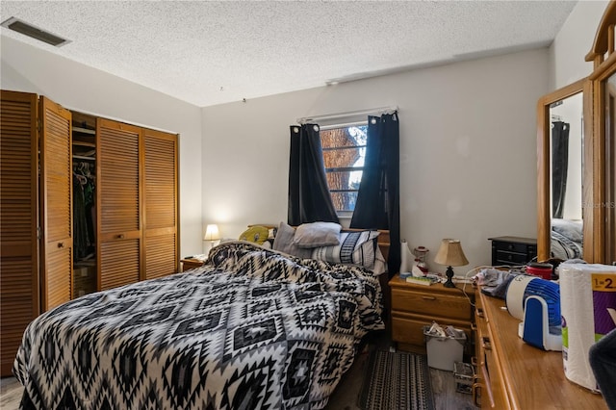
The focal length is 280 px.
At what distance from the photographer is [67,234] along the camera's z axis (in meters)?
2.49

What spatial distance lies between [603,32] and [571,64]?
3.20 ft

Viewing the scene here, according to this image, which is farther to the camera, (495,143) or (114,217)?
(114,217)

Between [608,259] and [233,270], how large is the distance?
2298 millimetres

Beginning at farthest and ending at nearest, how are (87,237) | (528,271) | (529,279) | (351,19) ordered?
1. (87,237)
2. (351,19)
3. (528,271)
4. (529,279)

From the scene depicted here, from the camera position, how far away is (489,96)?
2.49 m

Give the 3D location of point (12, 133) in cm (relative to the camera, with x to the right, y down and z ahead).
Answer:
(-220, -53, 211)

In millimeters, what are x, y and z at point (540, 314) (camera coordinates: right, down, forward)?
(717, 337, 873)

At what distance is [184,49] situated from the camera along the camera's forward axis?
241 centimetres

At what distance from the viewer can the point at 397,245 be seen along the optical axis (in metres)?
2.72

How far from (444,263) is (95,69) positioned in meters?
3.68

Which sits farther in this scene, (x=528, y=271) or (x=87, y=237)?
(x=87, y=237)

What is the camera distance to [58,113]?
7.78 ft

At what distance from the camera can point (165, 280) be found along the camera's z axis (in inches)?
87.0

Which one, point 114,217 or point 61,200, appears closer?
point 61,200

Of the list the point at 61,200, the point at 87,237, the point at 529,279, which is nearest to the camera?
the point at 529,279

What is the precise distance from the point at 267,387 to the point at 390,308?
5.63 ft

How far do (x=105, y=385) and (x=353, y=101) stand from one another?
295 centimetres

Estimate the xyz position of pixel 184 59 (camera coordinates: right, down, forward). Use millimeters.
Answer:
(-1129, -1331, 2582)

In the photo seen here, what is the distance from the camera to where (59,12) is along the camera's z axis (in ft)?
6.40

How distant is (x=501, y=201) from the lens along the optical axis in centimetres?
246

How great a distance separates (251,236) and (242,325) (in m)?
1.91

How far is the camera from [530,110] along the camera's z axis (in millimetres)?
2363
